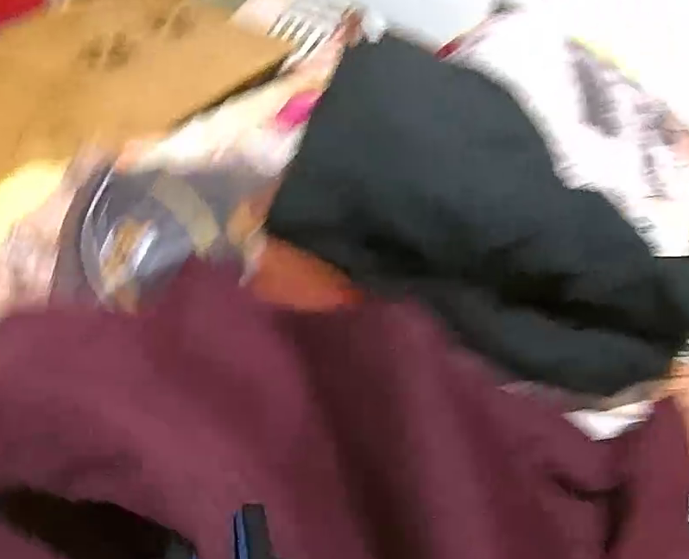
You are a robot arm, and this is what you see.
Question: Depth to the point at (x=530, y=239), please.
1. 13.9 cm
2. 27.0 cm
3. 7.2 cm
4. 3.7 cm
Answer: 2. 27.0 cm

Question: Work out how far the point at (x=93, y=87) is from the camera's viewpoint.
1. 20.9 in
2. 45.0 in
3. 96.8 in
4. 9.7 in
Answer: 1. 20.9 in

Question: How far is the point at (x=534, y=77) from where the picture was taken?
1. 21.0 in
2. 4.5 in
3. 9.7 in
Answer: 1. 21.0 in

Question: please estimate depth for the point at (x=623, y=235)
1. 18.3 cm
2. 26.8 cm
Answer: 2. 26.8 cm

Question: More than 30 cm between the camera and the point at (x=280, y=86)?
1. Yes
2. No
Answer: 1. Yes

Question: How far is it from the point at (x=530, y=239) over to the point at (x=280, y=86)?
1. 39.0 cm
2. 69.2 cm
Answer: 1. 39.0 cm

